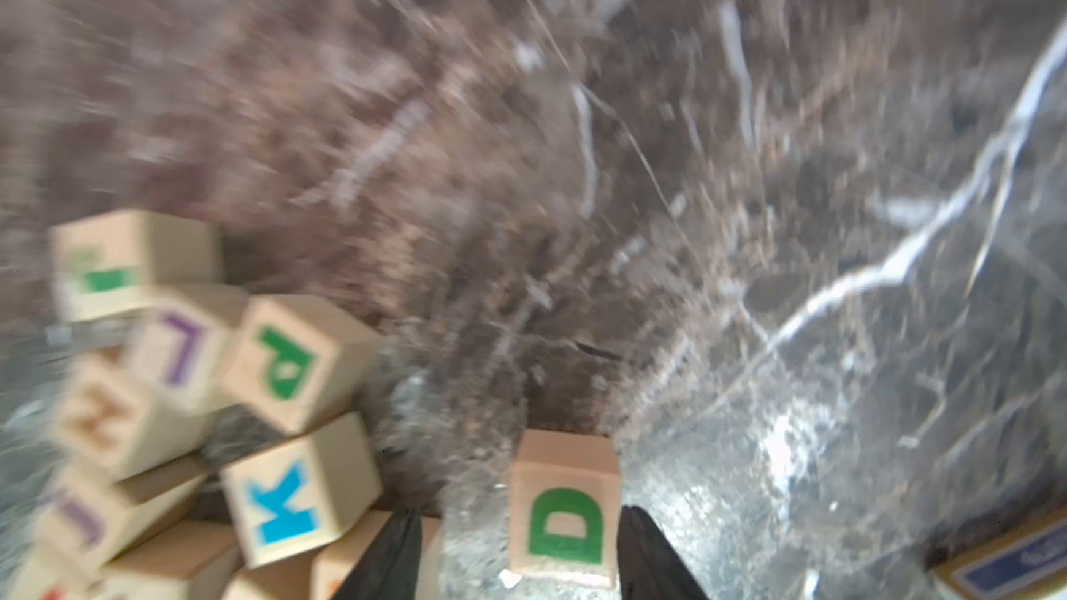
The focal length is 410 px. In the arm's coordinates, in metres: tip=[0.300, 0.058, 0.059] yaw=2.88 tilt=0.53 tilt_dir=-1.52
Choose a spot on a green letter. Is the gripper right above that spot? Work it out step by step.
Green letter: at (561, 499)
Where the gripper would land: (531, 481)
Error right in the picture ~ 0.008 m
Error up in the picture ~ -0.004 m
Picture right, in the arm's axes = (cos(yaw), sin(yaw)) = (cos(2.88), sin(2.88)) = (-0.966, 0.259)
Picture up, in the arm's axes = (-sin(yaw), cos(yaw)) = (-0.259, -0.966)
Move = error right * picture right + error up * picture up = 0.008 * (-0.966, 0.259) + (-0.004) * (-0.259, -0.966) = (-0.007, 0.006) m
Goal = tip + move = (0.300, 0.058) + (-0.007, 0.006) = (0.293, 0.064) m
Length of the move = sqrt((-0.007)**2 + 0.006**2) = 0.009 m
Lined up (within 0.02 m)? 0.009 < 0.02, so yes
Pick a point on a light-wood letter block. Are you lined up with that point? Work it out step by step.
Light-wood letter block: at (299, 491)
Where the gripper would land: (531, 481)
Error right in the picture ~ -0.069 m
Error up in the picture ~ -0.007 m
Picture right, in the arm's axes = (cos(yaw), sin(yaw)) = (cos(2.88), sin(2.88)) = (-0.966, 0.259)
Picture up, in the arm's axes = (-sin(yaw), cos(yaw)) = (-0.259, -0.966)
Move = error right * picture right + error up * picture up = -0.069 * (-0.966, 0.259) + (-0.007) * (-0.259, -0.966) = (0.068, -0.011) m
Goal = tip + move = (0.300, 0.058) + (0.068, -0.011) = (0.368, 0.047) m
Length of the move = sqrt(0.068**2 + (-0.011)**2) = 0.069 m
Lined up (within 0.02 m)? 0.069 >= 0.02, so no
